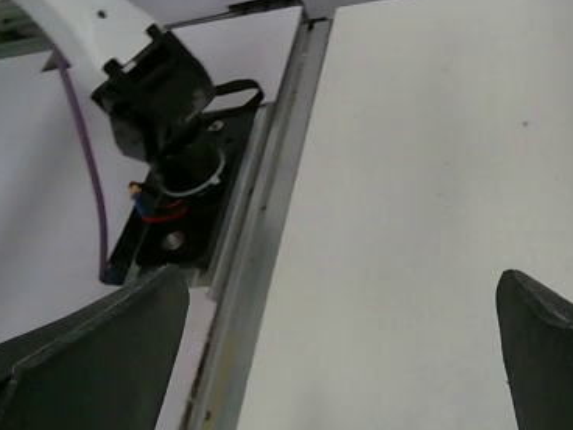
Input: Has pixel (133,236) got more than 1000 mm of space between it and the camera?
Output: Nope
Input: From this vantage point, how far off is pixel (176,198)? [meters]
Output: 0.582 m
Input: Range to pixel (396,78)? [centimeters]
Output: 61.2 cm
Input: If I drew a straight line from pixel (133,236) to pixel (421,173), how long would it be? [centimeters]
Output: 26.8 cm
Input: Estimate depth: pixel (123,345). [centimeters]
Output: 11.5 cm
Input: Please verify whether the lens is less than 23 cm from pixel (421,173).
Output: Nope
